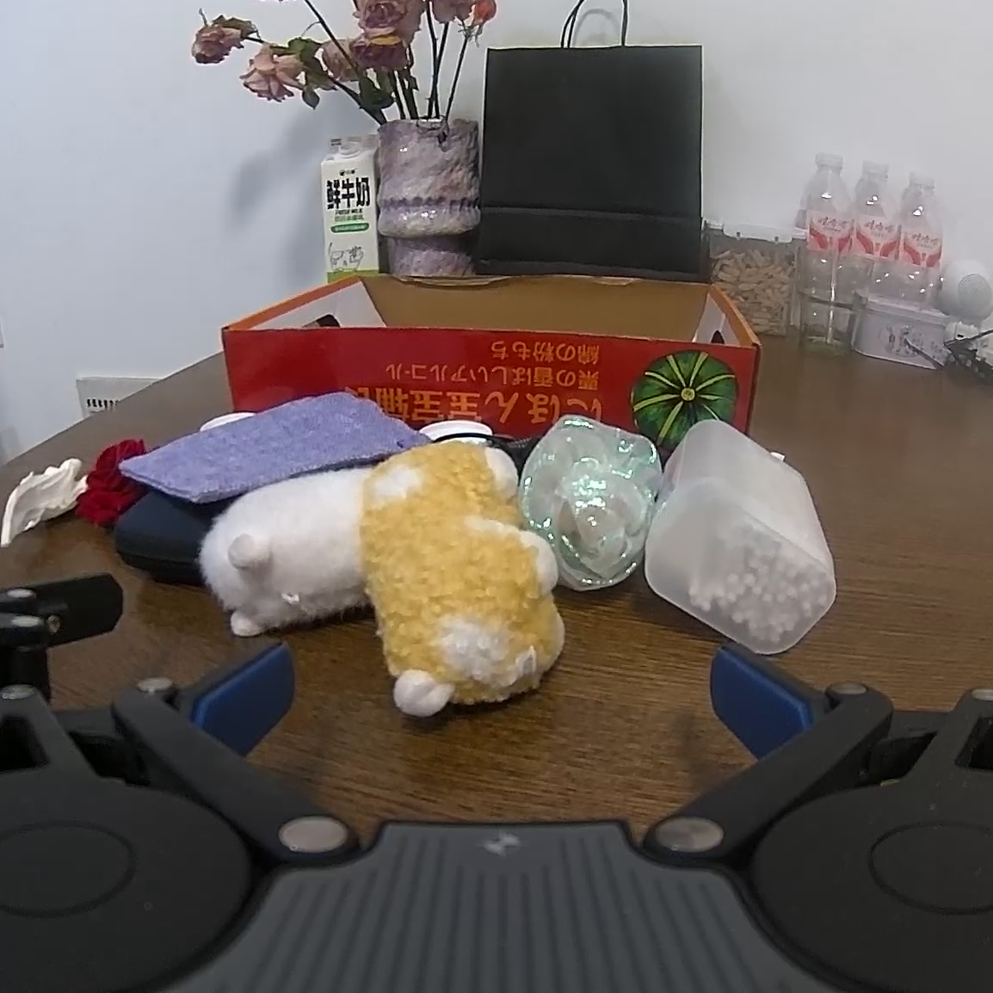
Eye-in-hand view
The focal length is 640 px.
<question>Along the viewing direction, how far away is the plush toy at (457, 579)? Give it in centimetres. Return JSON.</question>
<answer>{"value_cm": 19.0}</answer>
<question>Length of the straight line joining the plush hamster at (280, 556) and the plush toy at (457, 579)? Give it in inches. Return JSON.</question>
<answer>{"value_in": 2.9}</answer>
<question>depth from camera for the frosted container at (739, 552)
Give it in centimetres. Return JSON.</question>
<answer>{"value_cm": 20.3}</answer>
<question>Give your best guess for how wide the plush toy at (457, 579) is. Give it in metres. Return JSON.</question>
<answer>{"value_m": 0.061}</answer>
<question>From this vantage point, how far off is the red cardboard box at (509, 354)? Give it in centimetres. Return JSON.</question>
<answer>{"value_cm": 35.3}</answer>
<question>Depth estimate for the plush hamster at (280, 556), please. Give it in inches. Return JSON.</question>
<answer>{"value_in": 8.6}</answer>
